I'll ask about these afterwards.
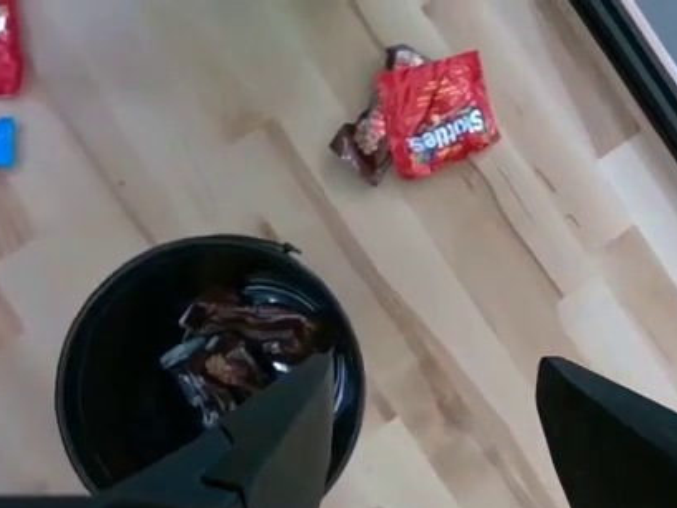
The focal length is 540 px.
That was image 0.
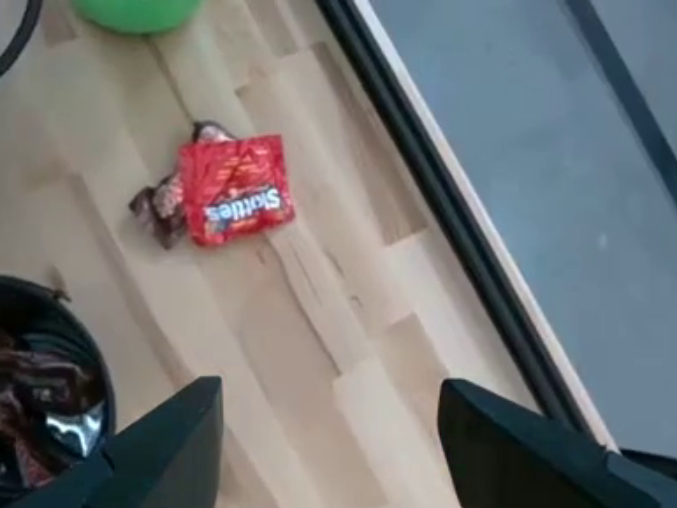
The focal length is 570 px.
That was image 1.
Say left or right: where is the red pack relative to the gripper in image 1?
Left

